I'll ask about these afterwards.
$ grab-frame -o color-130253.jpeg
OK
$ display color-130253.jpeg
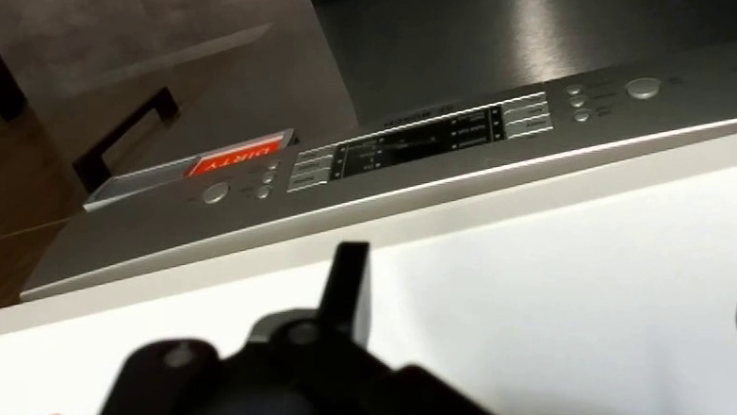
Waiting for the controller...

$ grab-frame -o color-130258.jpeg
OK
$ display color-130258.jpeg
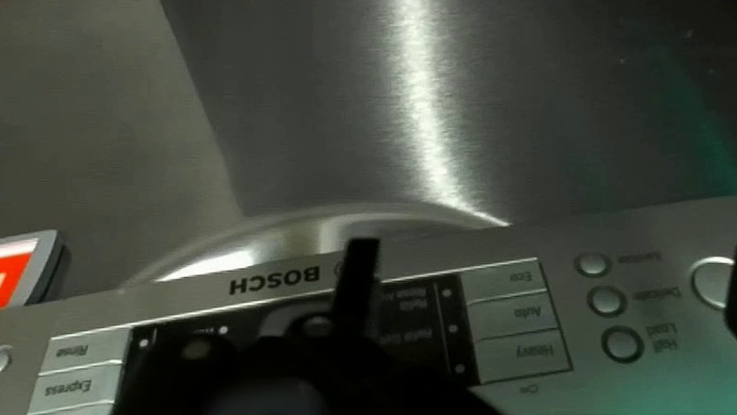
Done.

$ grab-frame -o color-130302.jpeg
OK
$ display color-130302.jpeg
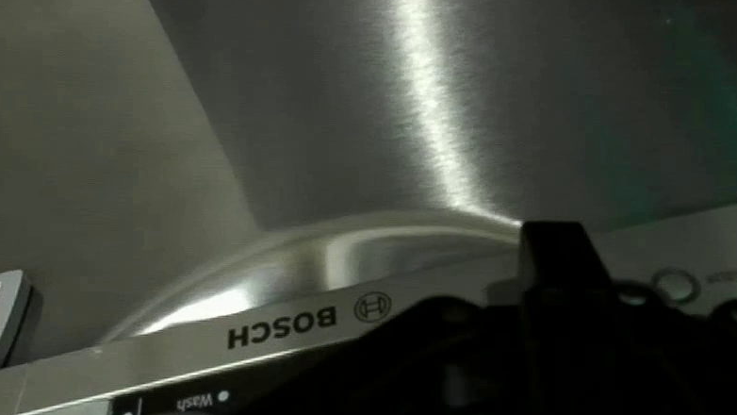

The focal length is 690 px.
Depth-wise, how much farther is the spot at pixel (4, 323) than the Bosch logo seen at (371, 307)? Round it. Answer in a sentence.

The depth gap between the Bosch logo seen at (371, 307) and the farther spot at pixel (4, 323) is 2 in.

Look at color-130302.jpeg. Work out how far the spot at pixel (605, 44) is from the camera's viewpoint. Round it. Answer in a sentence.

From the lens, the spot at pixel (605, 44) is about 13 in away.

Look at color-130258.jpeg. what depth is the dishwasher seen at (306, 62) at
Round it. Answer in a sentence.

The range from the camera to the dishwasher seen at (306, 62) is 17 in.

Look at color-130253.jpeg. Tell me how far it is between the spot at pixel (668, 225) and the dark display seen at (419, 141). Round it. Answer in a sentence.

The direct distance between the spot at pixel (668, 225) and the dark display seen at (419, 141) works out to 7 in.

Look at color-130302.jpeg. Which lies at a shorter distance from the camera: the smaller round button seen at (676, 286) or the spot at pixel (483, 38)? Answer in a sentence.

Comparing how far the smaller round button seen at (676, 286) and the spot at pixel (483, 38) are from the camera, the nearer is the smaller round button seen at (676, 286).

